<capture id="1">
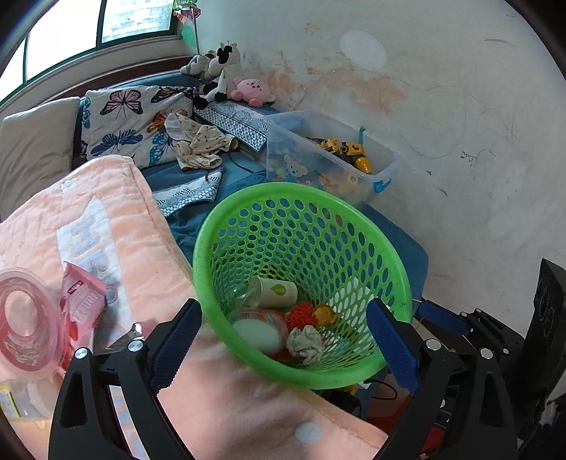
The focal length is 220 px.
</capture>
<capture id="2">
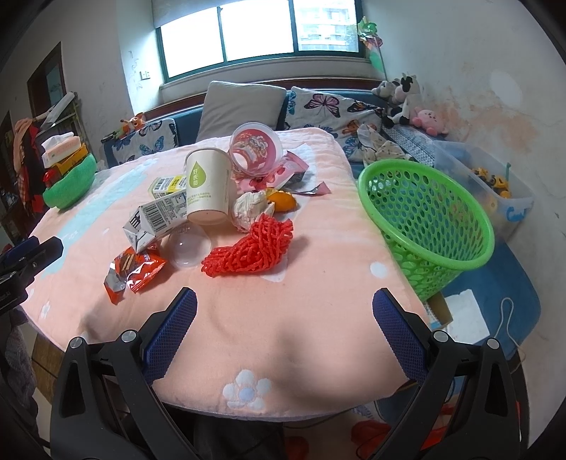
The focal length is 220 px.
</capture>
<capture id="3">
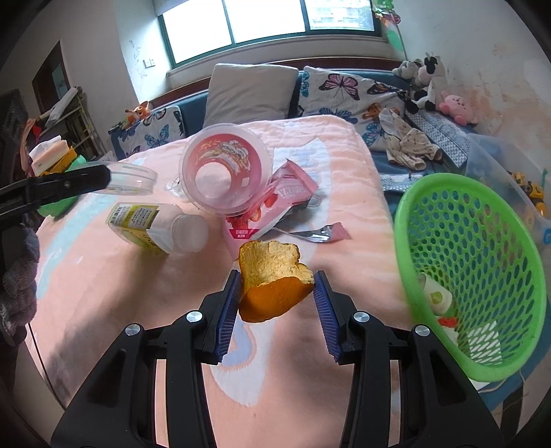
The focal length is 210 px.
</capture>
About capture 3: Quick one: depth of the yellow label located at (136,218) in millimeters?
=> 211 mm
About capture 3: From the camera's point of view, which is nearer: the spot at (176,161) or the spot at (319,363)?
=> the spot at (319,363)
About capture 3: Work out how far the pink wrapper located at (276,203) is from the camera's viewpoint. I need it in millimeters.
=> 211 mm
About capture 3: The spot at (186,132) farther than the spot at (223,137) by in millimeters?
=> 1015 mm
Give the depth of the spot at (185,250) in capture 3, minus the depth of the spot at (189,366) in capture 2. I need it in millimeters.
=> 45 mm
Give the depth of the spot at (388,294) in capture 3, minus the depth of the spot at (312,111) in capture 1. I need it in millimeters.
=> -644 mm
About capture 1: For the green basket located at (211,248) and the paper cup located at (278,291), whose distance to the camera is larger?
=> the paper cup
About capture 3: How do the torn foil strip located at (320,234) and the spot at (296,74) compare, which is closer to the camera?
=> the torn foil strip located at (320,234)
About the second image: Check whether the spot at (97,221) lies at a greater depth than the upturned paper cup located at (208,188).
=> yes
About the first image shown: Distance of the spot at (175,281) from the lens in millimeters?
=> 197 mm
